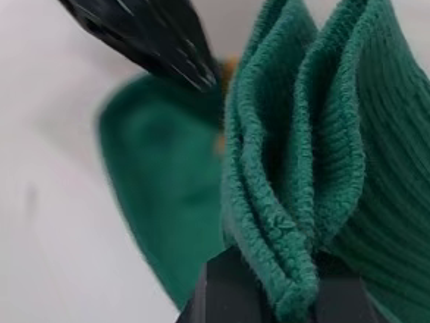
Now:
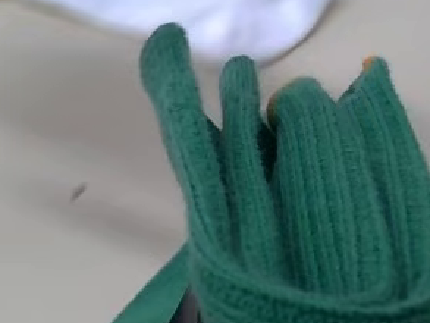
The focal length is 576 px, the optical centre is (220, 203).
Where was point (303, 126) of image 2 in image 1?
moved
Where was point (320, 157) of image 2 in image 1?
moved
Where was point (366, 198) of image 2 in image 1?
moved
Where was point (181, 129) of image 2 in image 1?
moved
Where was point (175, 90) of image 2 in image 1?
moved
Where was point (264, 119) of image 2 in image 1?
on the gripper
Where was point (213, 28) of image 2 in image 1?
out of view
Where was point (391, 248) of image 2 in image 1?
on the gripper
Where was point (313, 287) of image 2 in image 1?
on the gripper
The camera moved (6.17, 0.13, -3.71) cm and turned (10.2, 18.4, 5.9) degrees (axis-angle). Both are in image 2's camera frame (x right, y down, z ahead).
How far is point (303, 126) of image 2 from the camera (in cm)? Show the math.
Match in image 1: it moved, so can't triangulate
Depth by eye ≈ 7.2 cm
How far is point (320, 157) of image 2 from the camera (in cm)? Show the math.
Match in image 1: it moved, so can't triangulate
Depth by eye ≈ 6.8 cm
